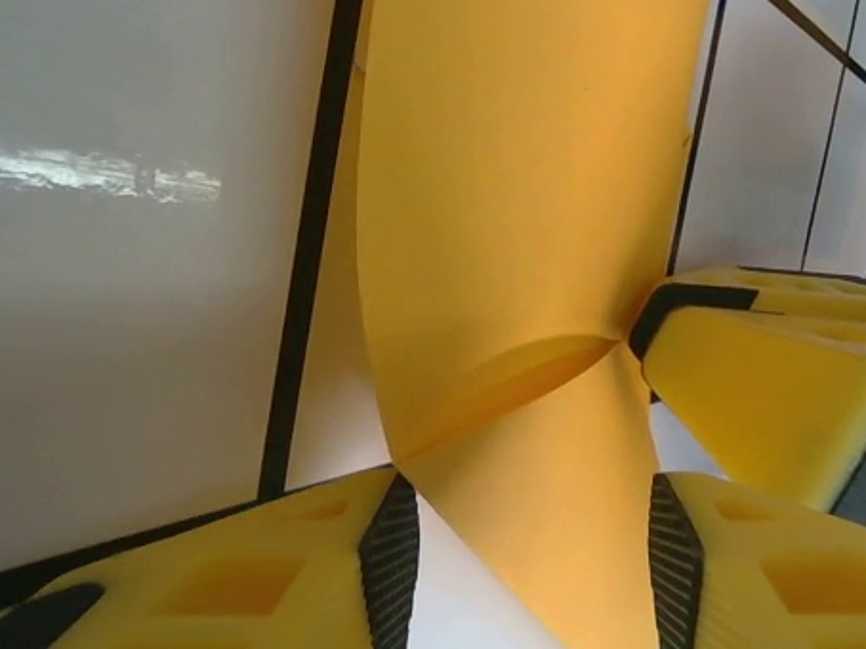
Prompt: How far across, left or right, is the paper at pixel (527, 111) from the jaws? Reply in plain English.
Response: I need to move sideways to line up with the paper at pixel (527, 111), and the move is 0.1 cm to the left.

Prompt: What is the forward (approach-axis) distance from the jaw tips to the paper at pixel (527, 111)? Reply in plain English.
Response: The forward offset of the paper at pixel (527, 111) from the gripper's fingertips along the gripper's axis is 4.0 cm.

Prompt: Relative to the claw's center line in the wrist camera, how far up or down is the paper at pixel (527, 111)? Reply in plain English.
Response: The TCP, moving up or down in the tool frame to center on the paper at pixel (527, 111), needs to go 3.8 cm up.

